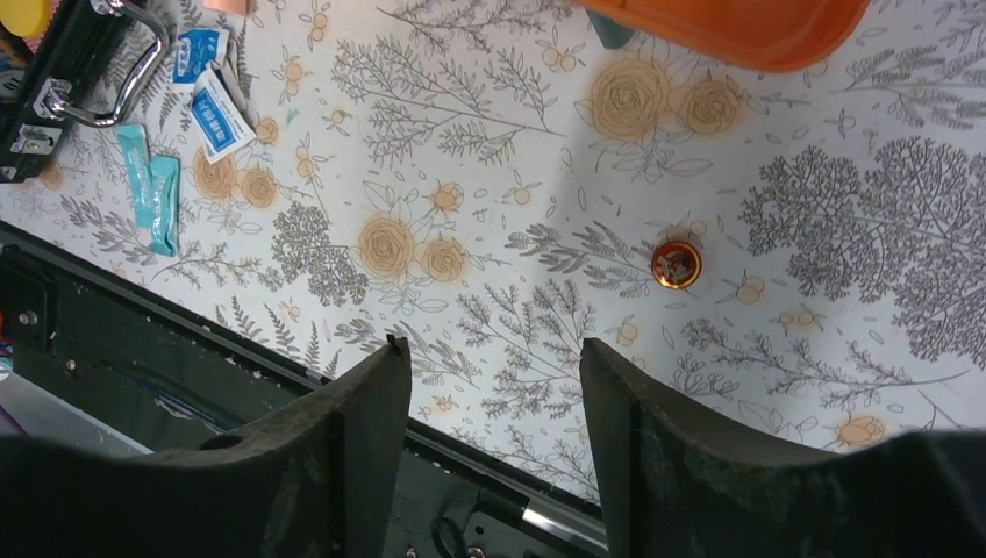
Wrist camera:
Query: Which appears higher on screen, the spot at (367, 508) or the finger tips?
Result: the finger tips
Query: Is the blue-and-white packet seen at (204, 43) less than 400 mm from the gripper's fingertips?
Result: yep
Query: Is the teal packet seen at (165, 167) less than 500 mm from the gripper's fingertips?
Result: yep
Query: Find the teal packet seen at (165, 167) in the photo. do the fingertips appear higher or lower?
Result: lower
